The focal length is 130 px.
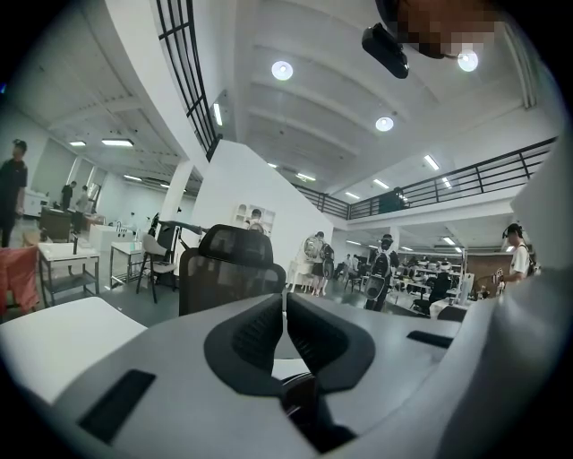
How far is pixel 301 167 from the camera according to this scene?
6.393m

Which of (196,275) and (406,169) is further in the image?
(406,169)

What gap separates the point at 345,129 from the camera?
4357 millimetres

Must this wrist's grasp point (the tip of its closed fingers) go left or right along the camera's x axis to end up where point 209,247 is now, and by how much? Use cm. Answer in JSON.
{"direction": "left", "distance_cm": 34.7}

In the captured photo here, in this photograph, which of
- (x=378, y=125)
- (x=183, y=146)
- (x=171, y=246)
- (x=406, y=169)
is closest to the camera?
(x=171, y=246)

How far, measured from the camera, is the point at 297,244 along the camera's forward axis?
3647mm

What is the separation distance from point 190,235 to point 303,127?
5.436m

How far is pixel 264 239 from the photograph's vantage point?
2.162ft

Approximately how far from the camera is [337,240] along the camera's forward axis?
5169 millimetres

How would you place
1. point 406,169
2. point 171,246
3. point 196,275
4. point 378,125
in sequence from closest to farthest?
point 196,275
point 171,246
point 378,125
point 406,169

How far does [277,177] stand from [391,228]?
12.752 feet

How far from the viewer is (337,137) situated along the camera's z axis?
187.73 inches

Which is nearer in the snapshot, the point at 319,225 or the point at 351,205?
the point at 319,225

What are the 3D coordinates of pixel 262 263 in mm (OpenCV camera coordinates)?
(-104, 182, 639)

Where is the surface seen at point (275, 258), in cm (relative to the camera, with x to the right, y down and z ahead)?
(-22.9, 84.5, 340.6)

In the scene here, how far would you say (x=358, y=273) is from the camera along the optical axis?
4.338 m

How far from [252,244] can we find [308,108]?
18.084ft

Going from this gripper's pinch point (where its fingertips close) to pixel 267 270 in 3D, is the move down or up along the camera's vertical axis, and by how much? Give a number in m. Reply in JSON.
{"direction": "down", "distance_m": 0.169}

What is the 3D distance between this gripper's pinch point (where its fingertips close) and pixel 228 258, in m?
0.566

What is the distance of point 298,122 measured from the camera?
14.820ft

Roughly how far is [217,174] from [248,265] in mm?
3421

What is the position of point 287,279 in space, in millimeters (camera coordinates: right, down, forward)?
(96, 1434, 3478)

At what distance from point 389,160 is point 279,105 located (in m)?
4.883

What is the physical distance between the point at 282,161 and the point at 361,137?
3706mm

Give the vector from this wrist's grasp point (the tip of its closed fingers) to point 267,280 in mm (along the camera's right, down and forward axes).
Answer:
(-92, 217, 532)

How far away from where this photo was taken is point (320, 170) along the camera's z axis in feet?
20.566

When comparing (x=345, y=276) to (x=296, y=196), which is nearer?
(x=296, y=196)
